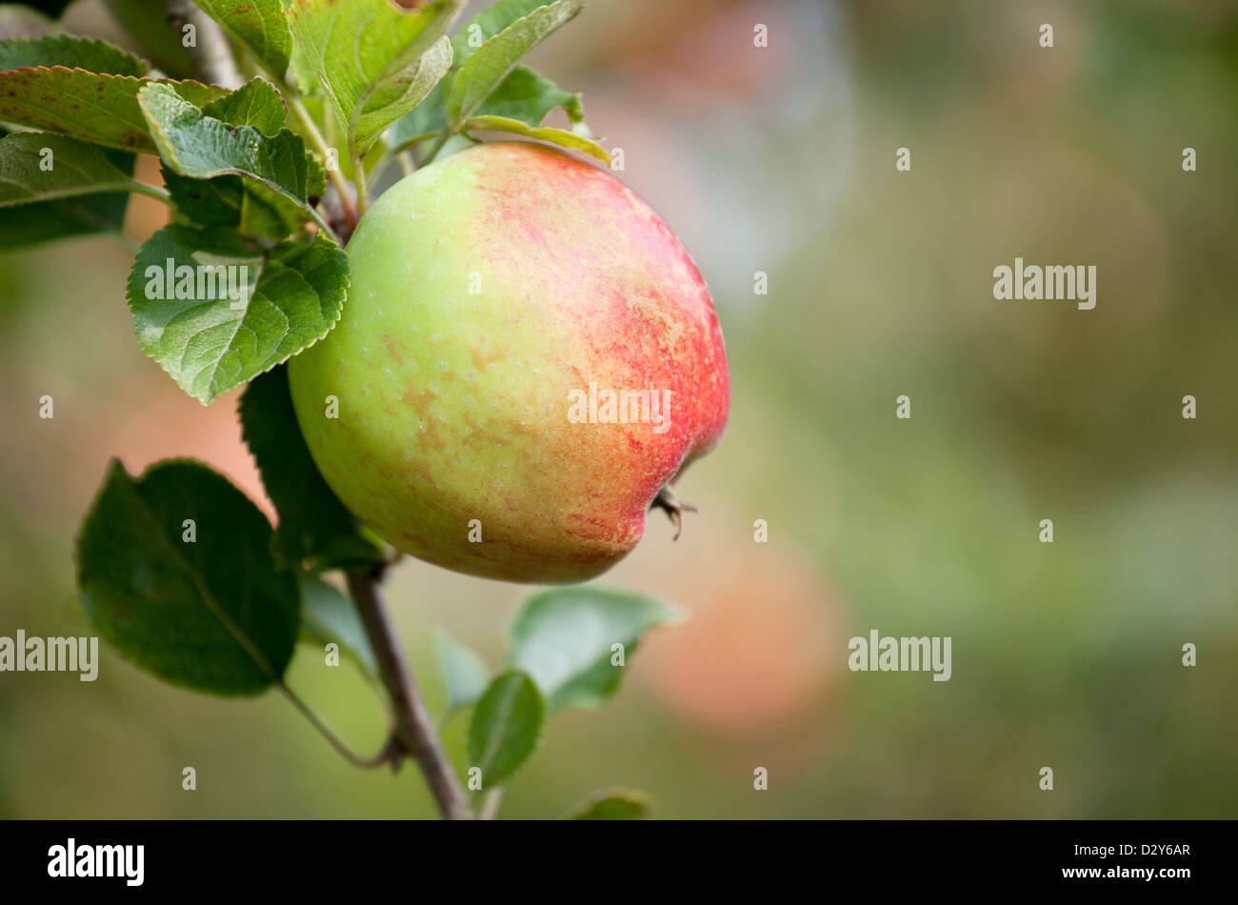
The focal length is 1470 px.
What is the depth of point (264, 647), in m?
0.288
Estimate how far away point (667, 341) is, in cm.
22.8
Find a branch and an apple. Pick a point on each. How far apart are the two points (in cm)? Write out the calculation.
Branch: pixel (405, 697), depth ≈ 28.3 cm
Apple: pixel (515, 366), depth ≈ 21.7 cm
Offset in the image plane ≈ 6.5 cm
Depth offset = 28.3 - 21.7 = 6.6 cm
Distance = √(offset in the image plane² + depth offset²) = √(6.5² + 6.6²) = 9.3 cm
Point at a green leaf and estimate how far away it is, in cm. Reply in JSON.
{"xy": [186, 581], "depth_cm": 28.2}
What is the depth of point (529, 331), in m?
0.217
